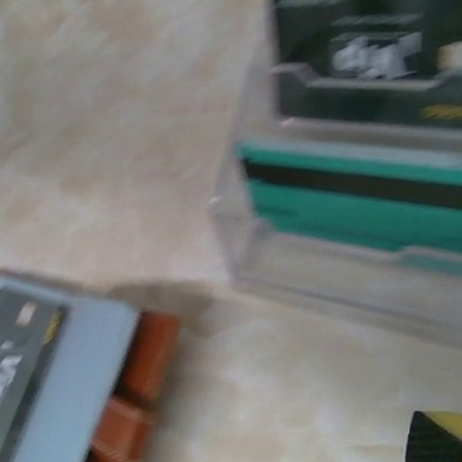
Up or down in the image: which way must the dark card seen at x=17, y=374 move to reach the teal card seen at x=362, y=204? up
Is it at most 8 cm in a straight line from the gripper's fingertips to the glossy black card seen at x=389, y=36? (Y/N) N
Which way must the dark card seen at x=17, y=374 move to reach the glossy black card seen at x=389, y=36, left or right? right
